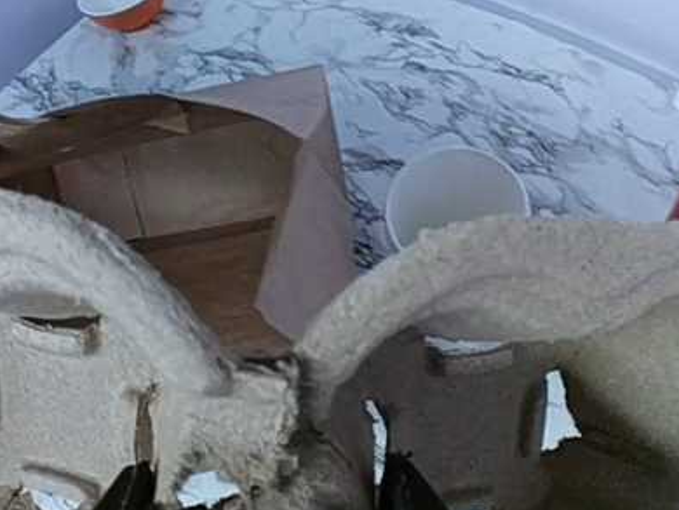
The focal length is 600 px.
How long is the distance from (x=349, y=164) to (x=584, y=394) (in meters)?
0.432

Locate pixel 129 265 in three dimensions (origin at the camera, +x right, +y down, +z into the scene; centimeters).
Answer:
(-2.5, 0.2, 6.8)

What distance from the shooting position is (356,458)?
84 millimetres

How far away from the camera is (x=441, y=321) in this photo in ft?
0.274

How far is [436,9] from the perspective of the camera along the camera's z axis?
0.617m

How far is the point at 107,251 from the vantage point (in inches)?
2.66

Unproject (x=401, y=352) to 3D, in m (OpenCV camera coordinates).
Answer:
(0.010, 0.016, 0.095)

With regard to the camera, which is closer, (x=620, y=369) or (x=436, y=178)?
(x=620, y=369)

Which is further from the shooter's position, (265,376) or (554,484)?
(554,484)

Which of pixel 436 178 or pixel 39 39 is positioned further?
pixel 39 39

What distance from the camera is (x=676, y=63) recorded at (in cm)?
53.7

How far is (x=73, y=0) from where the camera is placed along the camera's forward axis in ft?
2.382

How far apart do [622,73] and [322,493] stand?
0.588 m

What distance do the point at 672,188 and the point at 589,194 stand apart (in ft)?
0.269

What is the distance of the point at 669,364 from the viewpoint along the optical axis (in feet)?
0.316

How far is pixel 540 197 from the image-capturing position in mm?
492

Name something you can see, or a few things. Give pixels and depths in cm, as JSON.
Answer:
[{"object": "pulp cup carrier", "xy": [242, 416], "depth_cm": 7.4}]

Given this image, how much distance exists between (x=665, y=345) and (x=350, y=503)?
0.060 m
